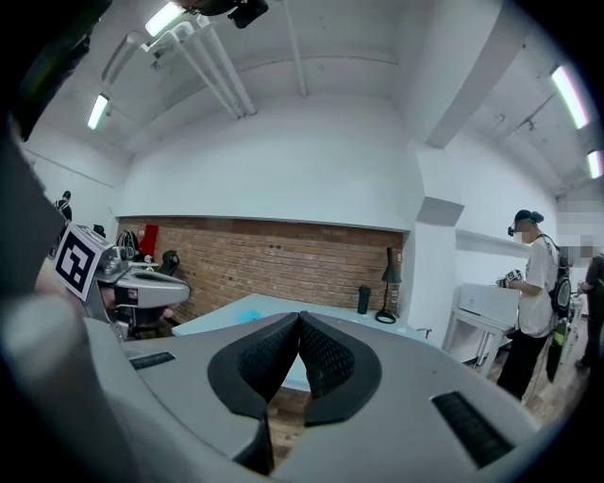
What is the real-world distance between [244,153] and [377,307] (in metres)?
1.924

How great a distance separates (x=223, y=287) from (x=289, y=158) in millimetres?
1399

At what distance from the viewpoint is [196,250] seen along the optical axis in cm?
138.8

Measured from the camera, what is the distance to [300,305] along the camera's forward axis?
3.488 feet

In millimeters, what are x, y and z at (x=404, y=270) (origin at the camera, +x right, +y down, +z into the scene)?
(840, 241, 1004)

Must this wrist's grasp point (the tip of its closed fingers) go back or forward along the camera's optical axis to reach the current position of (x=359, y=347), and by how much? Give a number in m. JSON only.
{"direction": "back", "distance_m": 0.045}

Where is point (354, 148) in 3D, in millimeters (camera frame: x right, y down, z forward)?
(475, -835, 1109)

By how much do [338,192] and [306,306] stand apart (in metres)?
0.930

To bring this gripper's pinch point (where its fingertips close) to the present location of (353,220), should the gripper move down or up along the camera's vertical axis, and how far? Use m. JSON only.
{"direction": "up", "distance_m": 0.209}

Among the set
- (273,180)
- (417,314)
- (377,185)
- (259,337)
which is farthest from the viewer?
(273,180)

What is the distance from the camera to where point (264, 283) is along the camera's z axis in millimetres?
1217

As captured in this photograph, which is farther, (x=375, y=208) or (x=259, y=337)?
(x=375, y=208)

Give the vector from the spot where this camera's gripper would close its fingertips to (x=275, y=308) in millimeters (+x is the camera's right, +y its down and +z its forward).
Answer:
(-182, 426, 840)

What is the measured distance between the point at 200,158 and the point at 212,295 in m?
1.632

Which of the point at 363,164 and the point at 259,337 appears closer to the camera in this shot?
the point at 259,337

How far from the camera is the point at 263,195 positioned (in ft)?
3.867

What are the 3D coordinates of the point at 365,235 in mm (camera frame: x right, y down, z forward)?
(538, -46, 1134)

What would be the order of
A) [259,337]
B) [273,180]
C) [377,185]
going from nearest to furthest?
[259,337] → [377,185] → [273,180]

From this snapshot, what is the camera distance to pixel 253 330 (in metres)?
0.083

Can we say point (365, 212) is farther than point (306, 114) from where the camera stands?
No

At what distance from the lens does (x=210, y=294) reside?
1290 millimetres

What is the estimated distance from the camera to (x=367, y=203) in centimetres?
103.4

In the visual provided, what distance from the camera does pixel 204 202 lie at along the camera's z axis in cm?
128.5

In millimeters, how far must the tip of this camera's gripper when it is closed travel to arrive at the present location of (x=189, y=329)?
696

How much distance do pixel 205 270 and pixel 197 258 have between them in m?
0.173

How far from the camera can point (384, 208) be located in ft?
3.308

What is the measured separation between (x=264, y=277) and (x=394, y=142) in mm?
1768
